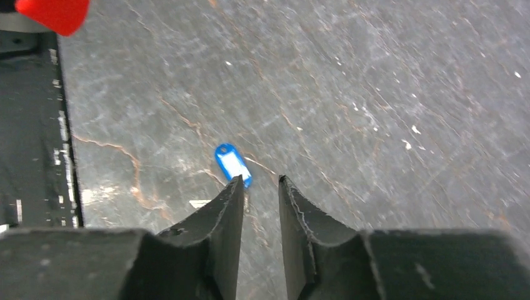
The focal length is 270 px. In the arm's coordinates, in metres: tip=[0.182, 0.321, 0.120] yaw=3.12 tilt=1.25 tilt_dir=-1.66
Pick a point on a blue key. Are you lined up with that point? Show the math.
Blue key: at (232, 164)
Where the gripper would land if lowered straight down: (240, 209)
Offset right in the image ≈ -0.009 m
Offset up in the image ≈ 0.042 m
Image right, in the arm's axes = (cos(yaw), sin(yaw)) = (cos(3.12), sin(3.12)) = (-1.000, 0.022)
Image up, in the arm's axes = (-sin(yaw), cos(yaw)) = (-0.022, -1.000)
Move = offset right * image right + offset up * image up = -0.009 * (-1.000, 0.022) + 0.042 * (-0.022, -1.000) = (0.008, -0.042) m
Target = tip + move = (0.182, 0.321) + (0.008, -0.042) = (0.190, 0.279) m
Distance to move = sqrt(0.008^2 + (-0.042)^2) = 0.043 m
Lined up (within 0.02 m)? 0.043 >= 0.02, so no
